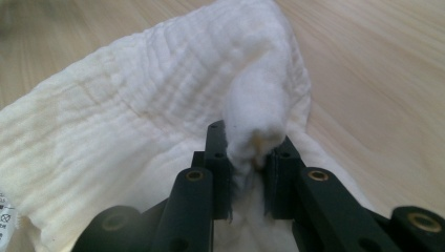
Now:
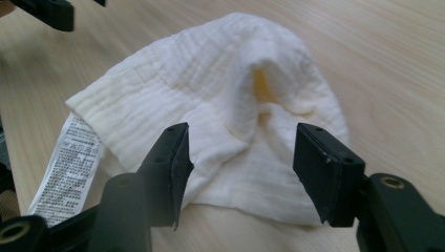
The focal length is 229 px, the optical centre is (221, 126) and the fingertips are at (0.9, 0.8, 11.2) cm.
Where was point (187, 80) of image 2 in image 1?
[159, 109]
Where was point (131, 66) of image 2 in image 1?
[75, 80]
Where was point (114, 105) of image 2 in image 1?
[41, 144]
